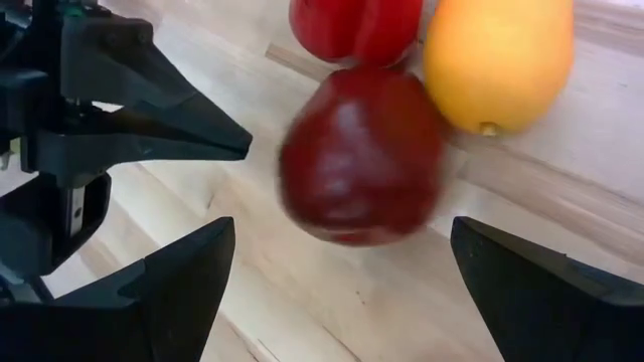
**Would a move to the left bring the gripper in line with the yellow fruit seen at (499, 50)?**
No

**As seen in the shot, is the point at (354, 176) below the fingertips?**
No

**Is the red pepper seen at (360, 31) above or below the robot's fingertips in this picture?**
Above

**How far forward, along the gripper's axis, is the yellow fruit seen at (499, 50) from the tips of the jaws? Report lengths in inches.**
1.3 inches

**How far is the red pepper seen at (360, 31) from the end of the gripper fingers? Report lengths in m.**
0.098 meters

